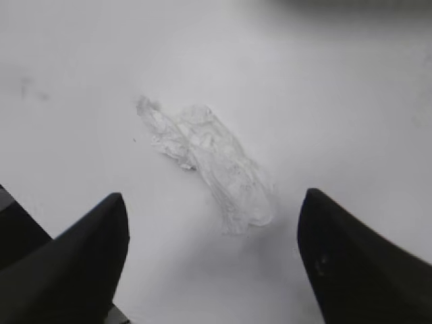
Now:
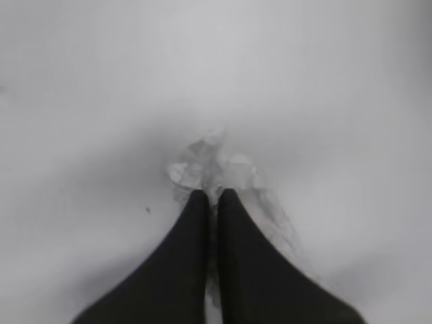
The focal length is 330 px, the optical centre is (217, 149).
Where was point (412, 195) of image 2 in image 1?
[293, 81]
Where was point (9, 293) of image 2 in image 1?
[73, 215]
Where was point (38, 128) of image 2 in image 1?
[67, 107]
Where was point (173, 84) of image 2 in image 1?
[133, 59]
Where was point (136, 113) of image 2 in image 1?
[117, 82]
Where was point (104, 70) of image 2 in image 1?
[94, 63]
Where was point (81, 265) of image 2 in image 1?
[110, 184]
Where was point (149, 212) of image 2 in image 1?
[140, 139]
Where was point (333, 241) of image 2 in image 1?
[254, 125]
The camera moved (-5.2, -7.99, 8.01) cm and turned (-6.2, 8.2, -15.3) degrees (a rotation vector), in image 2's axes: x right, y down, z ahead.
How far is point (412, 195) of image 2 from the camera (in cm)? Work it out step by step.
Same point in image 1: (293, 81)
Lens distortion: small
Without the rotation = (293, 81) rotated by (6.2, -8.2, 15.3) degrees = (266, 62)
Shift in x = 266 − 412 = -146 px
Pixels from centre = 266 − 217 = 49 px
Depth = (focal length × move right − pixels from centre × move ahead) / shift = (330 × (-5.2) − 49 × 8.01) / (-146) = (-1716 − 392.49) / (-146) = -2108.49 / (-146) = 14.4 cm
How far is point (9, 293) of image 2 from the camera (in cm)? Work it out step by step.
Same point in image 1: (73, 215)
Lens distortion: small
Without the rotation = (73, 215) rotated by (6.2, -8.2, 15.3) degrees = (6, 133)
Shift in y = 133 − 293 = -160 px
Pixels from centre = 133 − 149 = -16 px
Depth = (focal length × move down − pixels from centre × move ahead) / shift = (330 × (-7.99) − (-16) × 8.01) / (-160) = (-2636.7 − (-128.16)) / (-160) = -2508.54 / (-160) = 15.7 cm
